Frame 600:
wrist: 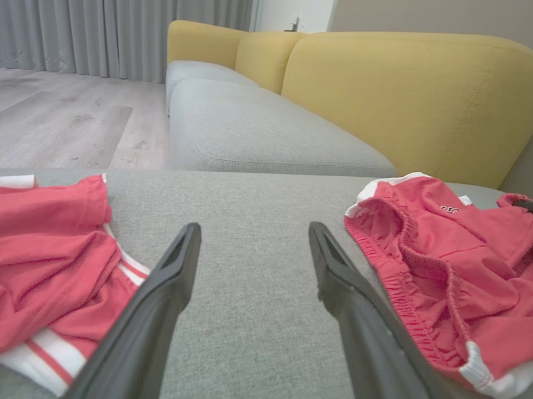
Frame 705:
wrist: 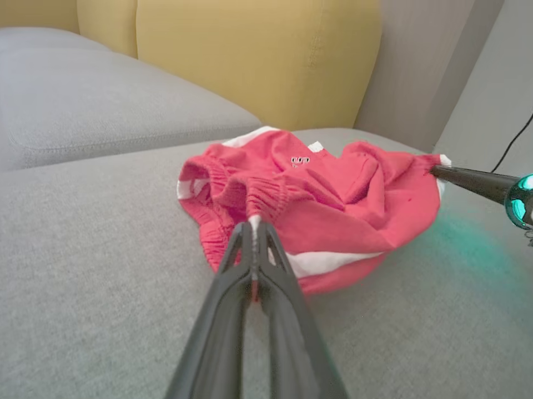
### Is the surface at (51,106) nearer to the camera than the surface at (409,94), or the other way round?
The surface at (51,106).

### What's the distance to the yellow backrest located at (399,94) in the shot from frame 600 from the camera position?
Roughly 80.9 cm.

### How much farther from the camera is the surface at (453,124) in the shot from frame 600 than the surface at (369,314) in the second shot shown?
48.3 cm.

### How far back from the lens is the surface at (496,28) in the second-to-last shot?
Roughly 84.7 cm.

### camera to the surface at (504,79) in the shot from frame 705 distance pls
Roughly 80.3 cm.

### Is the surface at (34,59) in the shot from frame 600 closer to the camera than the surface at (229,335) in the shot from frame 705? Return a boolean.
False

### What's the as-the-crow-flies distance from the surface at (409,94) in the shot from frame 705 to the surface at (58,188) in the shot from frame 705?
Roughly 86.4 cm.

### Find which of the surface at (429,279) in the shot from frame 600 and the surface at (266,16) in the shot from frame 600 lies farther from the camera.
The surface at (266,16) in the shot from frame 600.

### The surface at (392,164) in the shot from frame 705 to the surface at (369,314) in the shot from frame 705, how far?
Roughly 16.7 cm.

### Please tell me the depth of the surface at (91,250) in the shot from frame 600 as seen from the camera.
Roughly 18.0 cm.

